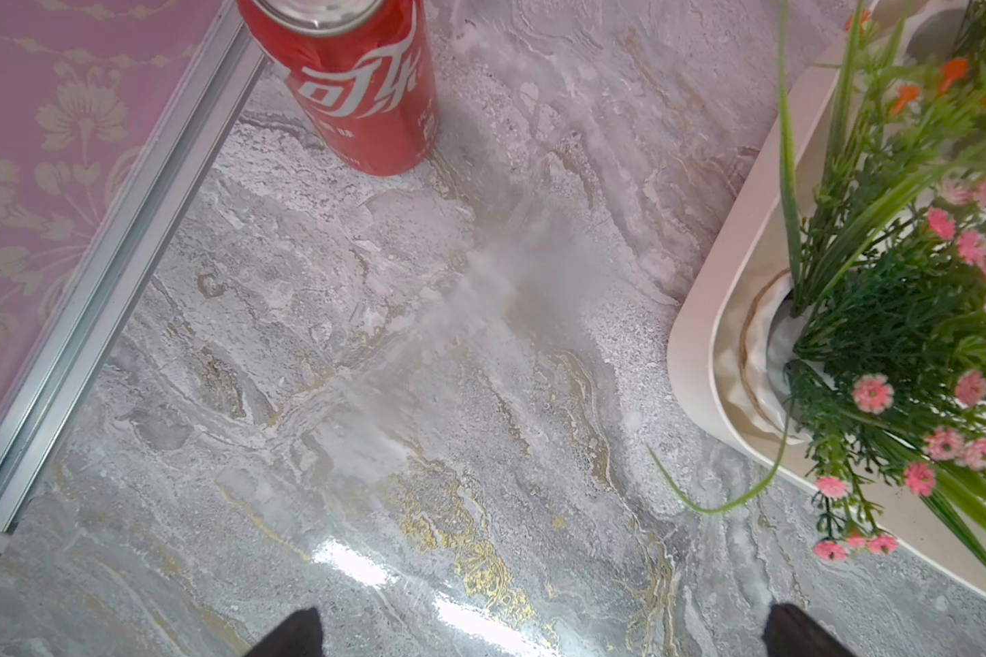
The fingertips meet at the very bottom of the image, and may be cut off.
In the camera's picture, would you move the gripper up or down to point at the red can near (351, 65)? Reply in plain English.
Up, in the image.
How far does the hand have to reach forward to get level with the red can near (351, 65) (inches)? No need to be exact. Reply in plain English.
5 in in the pointing direction.
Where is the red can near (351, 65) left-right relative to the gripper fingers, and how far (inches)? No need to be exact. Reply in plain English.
About 3 in left.
